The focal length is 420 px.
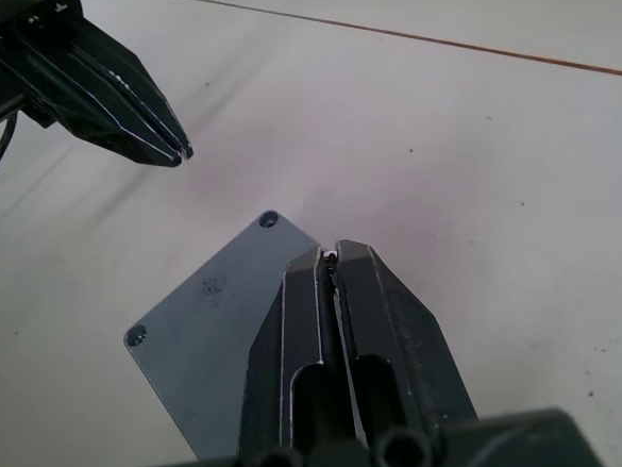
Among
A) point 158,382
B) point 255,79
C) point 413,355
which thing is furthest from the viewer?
point 255,79

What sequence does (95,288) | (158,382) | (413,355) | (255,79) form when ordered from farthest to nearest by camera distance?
(255,79) → (95,288) → (158,382) → (413,355)

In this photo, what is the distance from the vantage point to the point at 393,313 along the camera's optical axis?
0.07 meters

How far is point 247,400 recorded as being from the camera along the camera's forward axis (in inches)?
2.59

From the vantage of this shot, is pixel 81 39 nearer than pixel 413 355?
No

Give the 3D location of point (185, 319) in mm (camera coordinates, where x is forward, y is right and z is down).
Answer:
(124, -38, 26)

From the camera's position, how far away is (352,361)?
0.214ft

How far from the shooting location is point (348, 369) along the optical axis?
0.229 feet

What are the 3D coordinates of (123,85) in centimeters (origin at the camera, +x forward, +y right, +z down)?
(12.8, -5.9, -4.6)

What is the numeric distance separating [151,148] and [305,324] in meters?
0.08

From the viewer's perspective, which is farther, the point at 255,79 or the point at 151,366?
the point at 255,79

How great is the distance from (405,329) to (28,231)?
0.891 feet

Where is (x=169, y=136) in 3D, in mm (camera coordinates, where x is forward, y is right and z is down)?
(125, -43, -29)

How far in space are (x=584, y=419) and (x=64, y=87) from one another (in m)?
0.22

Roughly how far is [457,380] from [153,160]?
0.11m

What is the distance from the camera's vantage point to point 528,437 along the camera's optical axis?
1.95 inches

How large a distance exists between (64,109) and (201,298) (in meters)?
0.08

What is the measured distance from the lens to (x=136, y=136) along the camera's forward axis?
12.2cm

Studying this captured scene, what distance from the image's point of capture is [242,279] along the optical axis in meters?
0.13

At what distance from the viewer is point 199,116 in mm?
308

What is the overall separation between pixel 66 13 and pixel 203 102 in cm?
18.3

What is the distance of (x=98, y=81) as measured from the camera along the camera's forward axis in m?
0.13
